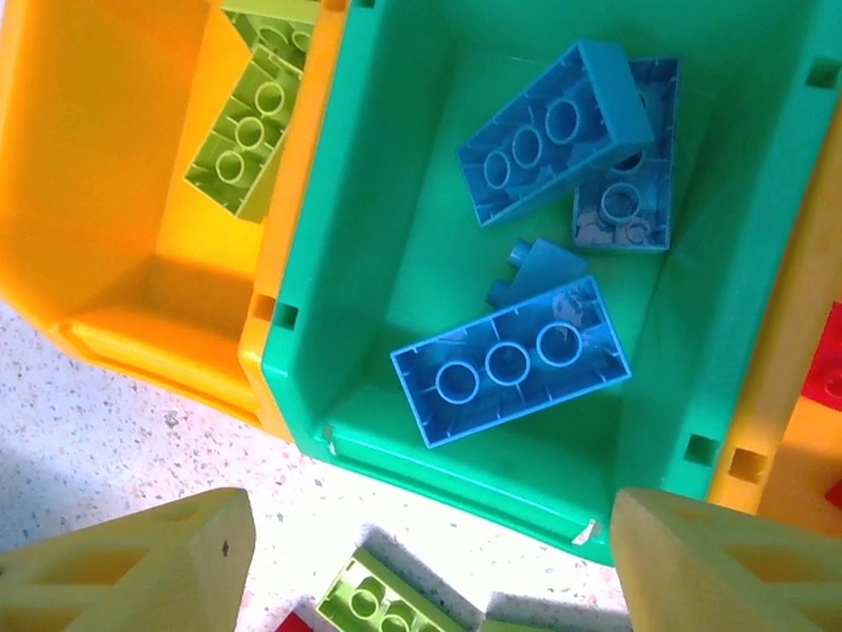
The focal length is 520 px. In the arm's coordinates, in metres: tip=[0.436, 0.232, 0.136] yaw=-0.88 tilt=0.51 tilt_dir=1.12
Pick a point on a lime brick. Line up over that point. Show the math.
Lime brick: pixel (257, 112)
Going straight down, the gripper lands at: (476, 438)
Offset right in the image ≈ -0.095 m
Offset up in the image ≈ 0.122 m
Image right, in the arm's axes = (cos(yaw), sin(yaw)) = (cos(-0.88), sin(-0.88)) = (0.637, -0.771)
Image up, in the arm's axes = (-sin(yaw), cos(yaw)) = (0.771, 0.637)
Move = offset right · image right + offset up · image up = -0.095 · (0.637, -0.771) + 0.122 · (0.771, 0.637) = (0.034, 0.151) m
Goal = tip + move = (0.436, 0.232) + (0.034, 0.151) = (0.470, 0.383) m
Distance to move = √(0.034² + 0.151²) = 0.155 m
Lined up before the move (within 0.02 m)? 0.155 ≥ 0.02, so no
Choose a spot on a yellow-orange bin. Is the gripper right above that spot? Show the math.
Yellow-orange bin: pixel (107, 170)
Going straight down, the gripper lands at: (476, 438)
Offset right in the image ≈ -0.154 m
Offset up in the image ≈ 0.098 m
Image right, in the arm's axes = (cos(yaw), sin(yaw)) = (cos(-0.88), sin(-0.88)) = (0.637, -0.771)
Image up, in the arm's axes = (-sin(yaw), cos(yaw)) = (0.771, 0.637)
Move = offset right · image right + offset up · image up = -0.154 · (0.637, -0.771) + 0.098 · (0.771, 0.637) = (-0.023, 0.181) m
Goal = tip + move = (0.436, 0.232) + (-0.023, 0.181) = (0.413, 0.413) m
Distance to move = √((-0.023)² + 0.181²) = 0.182 m
Lined up (within 0.02 m)? 0.182 ≥ 0.02, so no
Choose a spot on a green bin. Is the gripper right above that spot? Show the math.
Green bin: pixel (395, 224)
Going straight down, the gripper lands at: (476, 438)
Offset right in the image ≈ -0.034 m
Offset up in the image ≈ 0.071 m
Image right, in the arm's axes = (cos(yaw), sin(yaw)) = (cos(-0.88), sin(-0.88)) = (0.637, -0.771)
Image up, in the arm's axes = (-sin(yaw), cos(yaw)) = (0.771, 0.637)
Move = offset right · image right + offset up · image up = -0.034 · (0.637, -0.771) + 0.071 · (0.771, 0.637) = (0.033, 0.071) m
Goal = tip + move = (0.436, 0.232) + (0.033, 0.071) = (0.469, 0.303) m
Distance to move = √(0.033² + 0.071²) = 0.078 m
Lined up (within 0.02 m)? 0.078 ≥ 0.02, so no
